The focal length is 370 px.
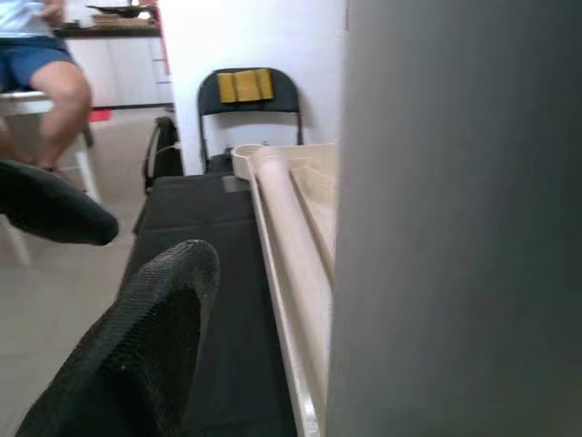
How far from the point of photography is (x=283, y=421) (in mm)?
216

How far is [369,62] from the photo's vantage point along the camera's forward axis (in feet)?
0.14

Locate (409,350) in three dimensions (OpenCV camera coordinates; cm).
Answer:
(1.5, 1.7, 4.7)

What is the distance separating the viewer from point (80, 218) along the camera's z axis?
0.15 metres

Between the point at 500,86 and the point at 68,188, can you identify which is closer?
the point at 500,86

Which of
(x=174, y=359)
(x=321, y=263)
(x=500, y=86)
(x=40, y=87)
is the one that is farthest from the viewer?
(x=40, y=87)

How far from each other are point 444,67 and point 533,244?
20 millimetres

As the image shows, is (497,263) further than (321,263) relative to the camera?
No

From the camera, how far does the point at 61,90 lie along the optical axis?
988mm

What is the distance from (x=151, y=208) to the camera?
458 mm

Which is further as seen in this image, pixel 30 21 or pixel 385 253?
pixel 30 21

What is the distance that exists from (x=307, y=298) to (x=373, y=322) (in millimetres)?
209

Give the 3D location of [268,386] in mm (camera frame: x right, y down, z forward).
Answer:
(-17, 109, 236)

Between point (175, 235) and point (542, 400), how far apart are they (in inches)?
15.45

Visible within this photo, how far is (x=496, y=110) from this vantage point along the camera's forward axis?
0.118 feet

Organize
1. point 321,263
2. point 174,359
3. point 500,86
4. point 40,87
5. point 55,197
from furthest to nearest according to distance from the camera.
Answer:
point 40,87 → point 321,263 → point 55,197 → point 174,359 → point 500,86

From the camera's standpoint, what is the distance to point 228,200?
1.555 feet

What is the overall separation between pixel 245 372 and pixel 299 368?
5.4 centimetres

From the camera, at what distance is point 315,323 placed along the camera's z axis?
0.24 meters

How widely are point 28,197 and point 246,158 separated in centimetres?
35.8

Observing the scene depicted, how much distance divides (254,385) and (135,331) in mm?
195

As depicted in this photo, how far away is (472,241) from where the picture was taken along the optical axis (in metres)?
0.04

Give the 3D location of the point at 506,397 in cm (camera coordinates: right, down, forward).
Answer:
(2.5, 2.2, 4.4)
